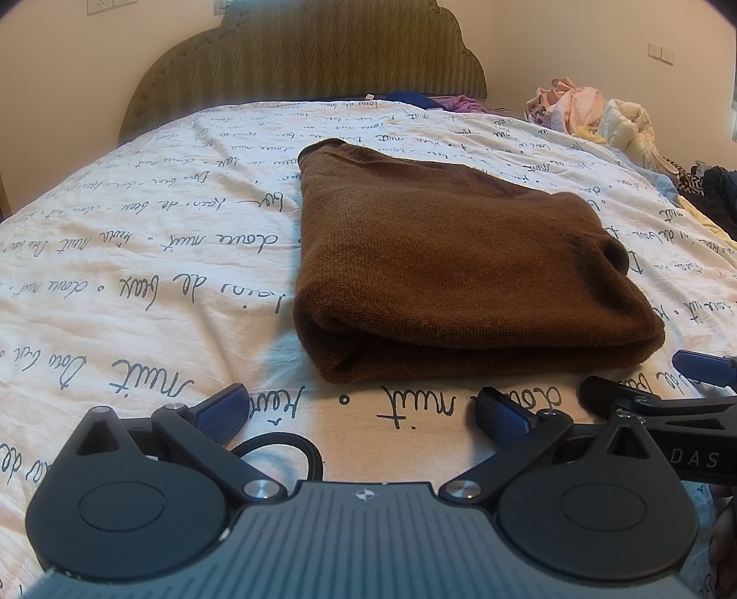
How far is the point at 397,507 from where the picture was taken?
5.8 centimetres

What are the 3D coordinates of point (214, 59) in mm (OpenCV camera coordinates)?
(-484, -821, 818)

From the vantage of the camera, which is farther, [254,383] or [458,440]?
[254,383]

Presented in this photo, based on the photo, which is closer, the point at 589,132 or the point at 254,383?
the point at 254,383

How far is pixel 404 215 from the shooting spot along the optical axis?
180mm

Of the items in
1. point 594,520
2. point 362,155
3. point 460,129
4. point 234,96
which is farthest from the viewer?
point 234,96

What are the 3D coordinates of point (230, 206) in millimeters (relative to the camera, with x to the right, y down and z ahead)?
(-118, -93, 280)

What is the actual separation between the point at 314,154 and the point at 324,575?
335 millimetres

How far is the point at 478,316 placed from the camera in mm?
133

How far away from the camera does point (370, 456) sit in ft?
0.411

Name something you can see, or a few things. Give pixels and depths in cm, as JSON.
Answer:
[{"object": "bedspread", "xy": [138, 258], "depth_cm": 20.9}]

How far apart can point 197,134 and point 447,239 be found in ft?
1.655

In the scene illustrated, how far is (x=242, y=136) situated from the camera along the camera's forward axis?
1.528 ft

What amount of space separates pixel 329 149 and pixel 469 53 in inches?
79.14

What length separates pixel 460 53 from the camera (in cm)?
153.9

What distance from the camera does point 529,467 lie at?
0.223ft

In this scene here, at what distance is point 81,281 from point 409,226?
230mm

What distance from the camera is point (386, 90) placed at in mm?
1365
